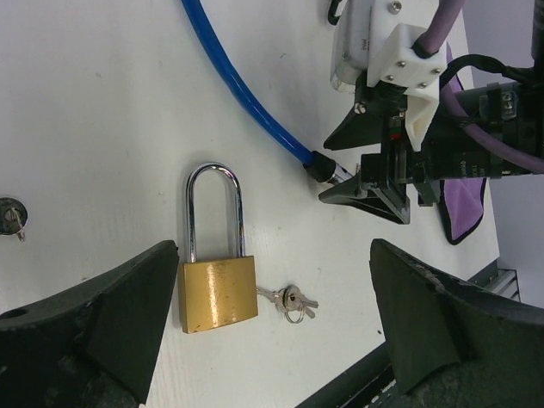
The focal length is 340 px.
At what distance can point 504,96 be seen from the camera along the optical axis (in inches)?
6.95

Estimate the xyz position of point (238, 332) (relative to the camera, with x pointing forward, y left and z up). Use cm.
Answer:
(25.2, 2.6, -9.7)

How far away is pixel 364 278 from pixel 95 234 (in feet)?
0.868

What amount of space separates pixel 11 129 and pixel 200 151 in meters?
0.110

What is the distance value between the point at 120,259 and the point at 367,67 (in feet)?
0.570

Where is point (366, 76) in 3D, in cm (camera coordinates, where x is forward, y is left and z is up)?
(14.6, -4.1, 5.6)

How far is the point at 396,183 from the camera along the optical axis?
199 mm

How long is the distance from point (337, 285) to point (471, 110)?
0.649ft

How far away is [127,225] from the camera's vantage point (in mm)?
210

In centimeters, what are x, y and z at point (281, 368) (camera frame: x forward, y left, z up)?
(27.5, -0.8, -13.6)

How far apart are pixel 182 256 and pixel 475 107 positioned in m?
0.205

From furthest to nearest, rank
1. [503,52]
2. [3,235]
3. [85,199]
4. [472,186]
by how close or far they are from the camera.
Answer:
[503,52] > [472,186] > [85,199] > [3,235]

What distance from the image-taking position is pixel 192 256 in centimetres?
23.2

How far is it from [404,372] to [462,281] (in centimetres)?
3.7

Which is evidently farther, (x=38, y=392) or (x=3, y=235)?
(x=3, y=235)

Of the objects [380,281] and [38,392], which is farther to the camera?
[380,281]

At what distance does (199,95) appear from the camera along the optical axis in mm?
250

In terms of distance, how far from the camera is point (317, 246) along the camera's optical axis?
315mm

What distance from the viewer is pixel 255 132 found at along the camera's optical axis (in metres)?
0.280

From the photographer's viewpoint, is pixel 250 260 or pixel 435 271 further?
pixel 250 260

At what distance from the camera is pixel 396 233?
15.92 inches

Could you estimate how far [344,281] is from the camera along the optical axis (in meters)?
0.335

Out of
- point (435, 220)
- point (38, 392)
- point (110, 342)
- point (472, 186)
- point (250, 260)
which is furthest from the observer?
point (472, 186)
